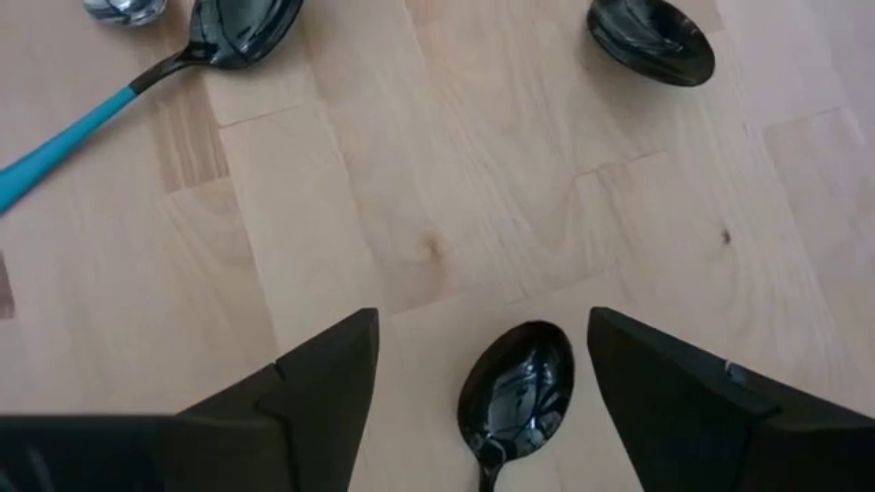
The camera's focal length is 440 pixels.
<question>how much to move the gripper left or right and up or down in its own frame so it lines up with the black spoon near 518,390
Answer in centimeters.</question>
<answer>1.8 centimeters to the right, 4.9 centimeters down.</answer>
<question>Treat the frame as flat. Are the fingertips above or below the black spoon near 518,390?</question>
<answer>Above.</answer>
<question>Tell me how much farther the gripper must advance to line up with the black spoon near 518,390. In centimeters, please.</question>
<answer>3.5 centimeters.</answer>
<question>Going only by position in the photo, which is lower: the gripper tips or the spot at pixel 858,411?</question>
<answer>The spot at pixel 858,411.</answer>
